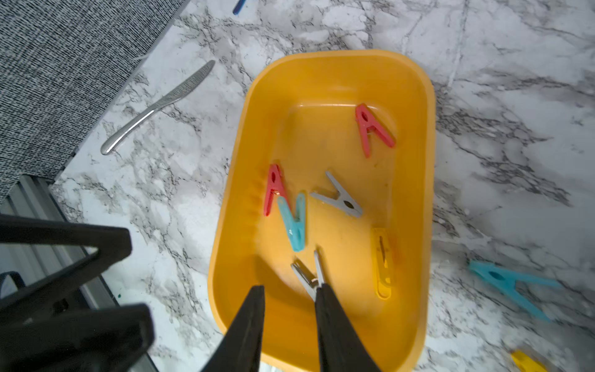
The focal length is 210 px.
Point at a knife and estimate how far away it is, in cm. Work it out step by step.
Location: (191, 83)
Opposite edges: (100, 151), (213, 66)
Size in pixels = √((213 − 100)² + (151 − 66)²) = 141 px
Physical size ≈ 22.2 cm
Distance from the camera = focal length × physical size / size in pixels = 210 × 22.2 / 141 = 33.1 cm
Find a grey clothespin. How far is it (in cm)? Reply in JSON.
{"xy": [344, 202], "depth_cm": 21.7}
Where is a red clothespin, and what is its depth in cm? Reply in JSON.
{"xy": [368, 124], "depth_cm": 22.3}
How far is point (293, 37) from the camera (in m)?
0.291
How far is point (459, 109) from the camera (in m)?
0.217
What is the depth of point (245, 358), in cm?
6.2
